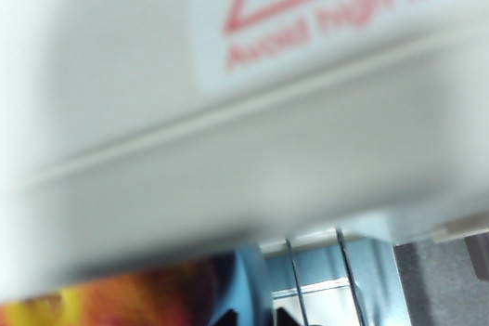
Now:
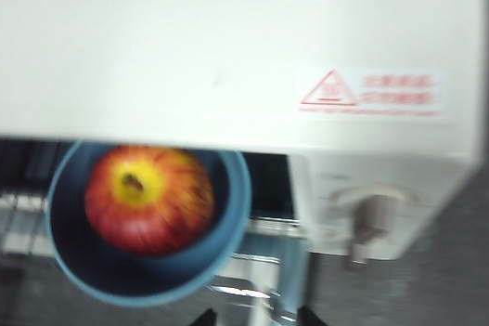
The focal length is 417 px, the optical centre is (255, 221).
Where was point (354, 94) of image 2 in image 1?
out of view
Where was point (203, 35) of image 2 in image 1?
out of view
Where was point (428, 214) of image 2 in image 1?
out of view
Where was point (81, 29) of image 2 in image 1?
out of view
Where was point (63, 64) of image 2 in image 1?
out of view
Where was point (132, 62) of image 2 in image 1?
out of view
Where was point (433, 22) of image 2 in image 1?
out of view
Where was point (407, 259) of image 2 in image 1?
out of view
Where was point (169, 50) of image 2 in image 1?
out of view
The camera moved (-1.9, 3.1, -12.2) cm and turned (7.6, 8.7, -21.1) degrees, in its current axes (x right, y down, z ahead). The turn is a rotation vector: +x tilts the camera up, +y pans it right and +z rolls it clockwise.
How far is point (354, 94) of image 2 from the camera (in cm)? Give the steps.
In image 1: out of view, so can't triangulate
Estimated depth: about 15.4 cm
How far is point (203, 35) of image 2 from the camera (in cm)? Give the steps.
In image 1: out of view, so can't triangulate
Estimated depth: about 17.0 cm
